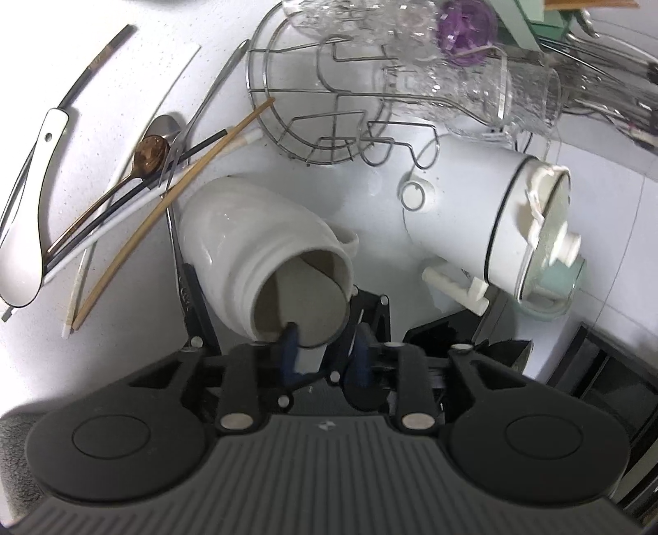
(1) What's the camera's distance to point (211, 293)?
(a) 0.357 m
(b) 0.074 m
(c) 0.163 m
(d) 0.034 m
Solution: c
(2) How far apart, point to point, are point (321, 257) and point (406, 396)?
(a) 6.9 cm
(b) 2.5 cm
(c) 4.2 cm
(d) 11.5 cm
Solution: d
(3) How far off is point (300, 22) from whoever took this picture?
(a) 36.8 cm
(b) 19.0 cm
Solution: b
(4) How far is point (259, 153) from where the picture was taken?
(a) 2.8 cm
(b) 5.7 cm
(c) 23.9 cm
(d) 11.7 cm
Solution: c
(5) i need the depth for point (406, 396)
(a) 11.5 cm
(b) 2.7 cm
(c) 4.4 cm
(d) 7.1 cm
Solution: d
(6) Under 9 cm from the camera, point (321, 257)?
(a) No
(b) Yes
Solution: a
